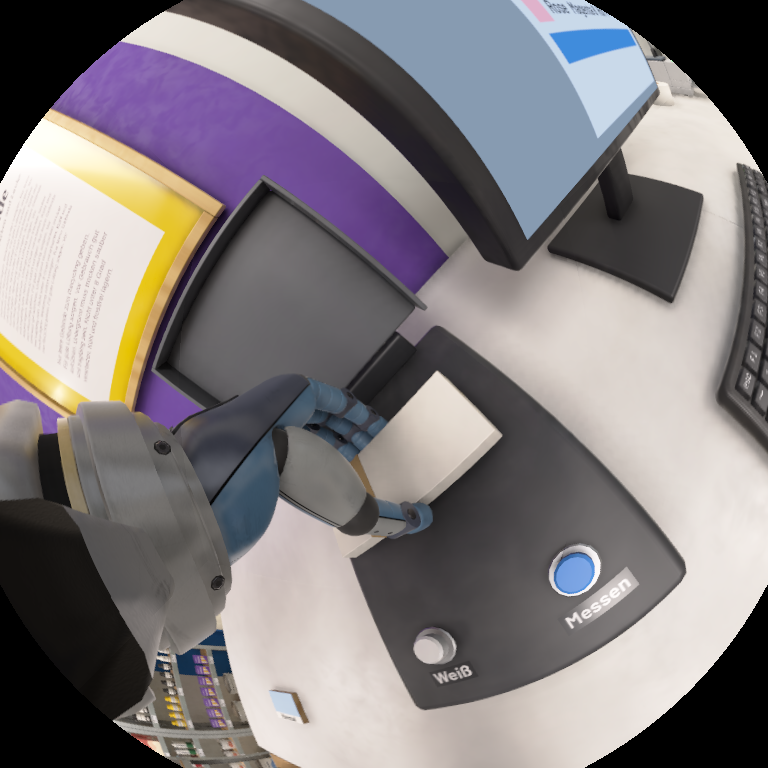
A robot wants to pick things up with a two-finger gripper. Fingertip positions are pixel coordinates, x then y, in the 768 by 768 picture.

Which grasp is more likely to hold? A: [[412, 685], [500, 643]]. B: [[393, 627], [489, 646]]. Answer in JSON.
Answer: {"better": "B", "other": "misses"}

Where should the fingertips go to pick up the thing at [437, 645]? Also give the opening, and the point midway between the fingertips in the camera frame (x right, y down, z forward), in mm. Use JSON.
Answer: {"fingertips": [[415, 617], [457, 671]], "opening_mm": 46, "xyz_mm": [30, 150, 94]}

